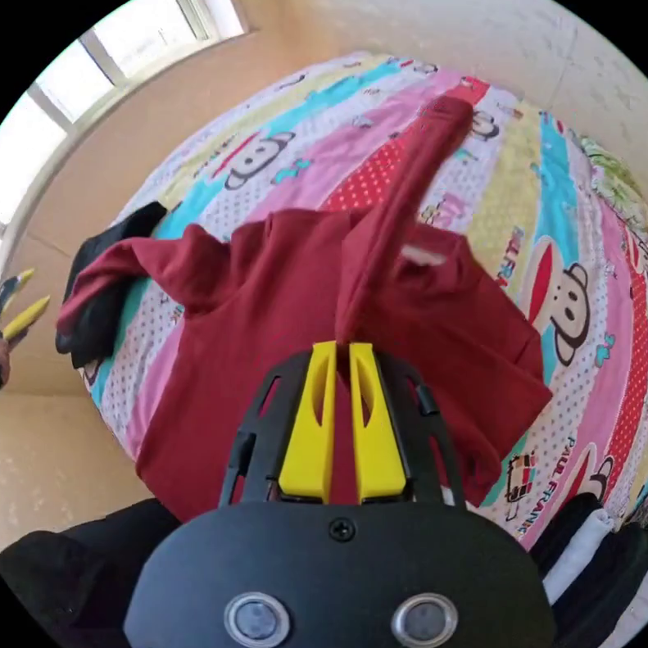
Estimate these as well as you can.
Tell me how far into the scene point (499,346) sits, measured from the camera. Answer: roughly 0.216 metres
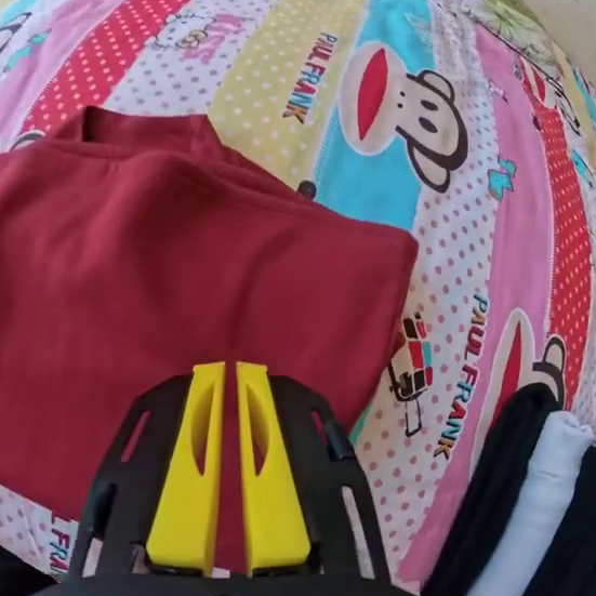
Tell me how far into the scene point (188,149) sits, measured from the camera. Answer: roughly 0.226 metres
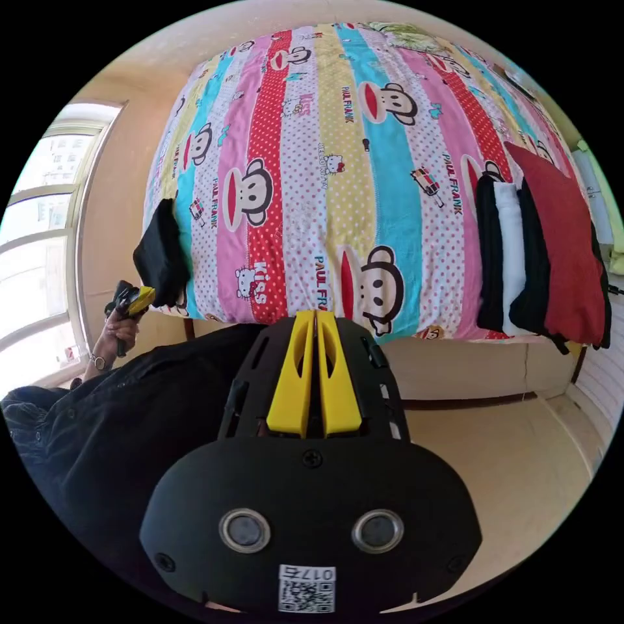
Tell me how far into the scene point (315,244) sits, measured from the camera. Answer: roughly 0.363 metres
